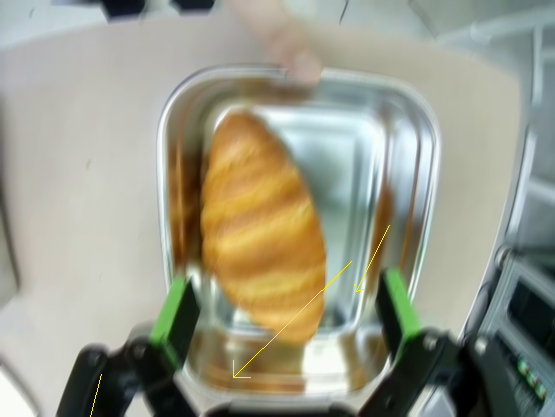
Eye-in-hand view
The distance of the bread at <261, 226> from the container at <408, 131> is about 9 cm.
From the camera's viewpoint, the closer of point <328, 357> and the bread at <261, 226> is the bread at <261, 226>.
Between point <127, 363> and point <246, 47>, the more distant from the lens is point <246, 47>.
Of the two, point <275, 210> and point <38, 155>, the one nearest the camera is point <275, 210>.
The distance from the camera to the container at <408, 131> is 15 cm.
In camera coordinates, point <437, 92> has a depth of 17 cm.
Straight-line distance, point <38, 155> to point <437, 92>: 28 cm.
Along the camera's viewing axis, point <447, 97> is 17 cm out.
